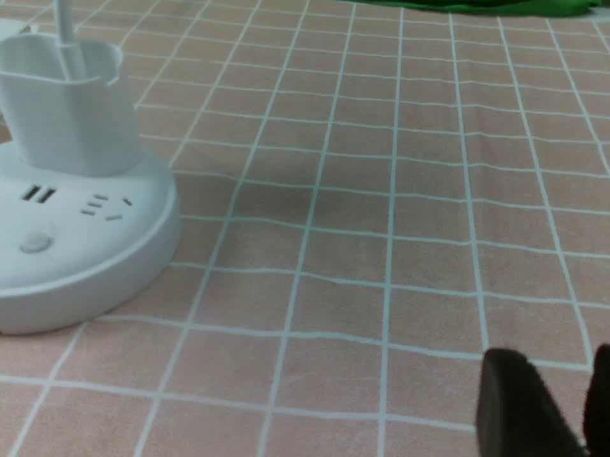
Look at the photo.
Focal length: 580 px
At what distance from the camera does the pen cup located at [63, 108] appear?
I'd say 0.292 m.
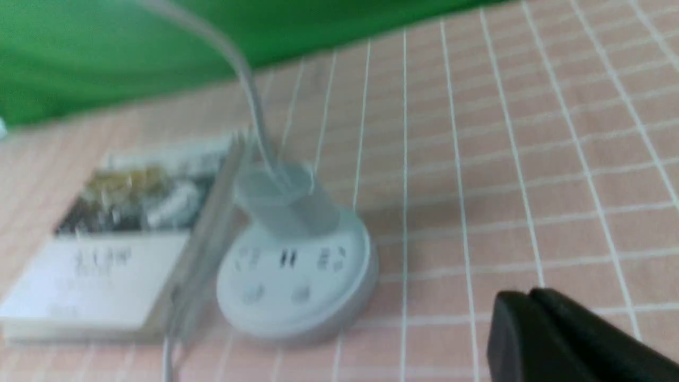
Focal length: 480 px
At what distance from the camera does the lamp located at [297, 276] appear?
I'd say 0.367 m.
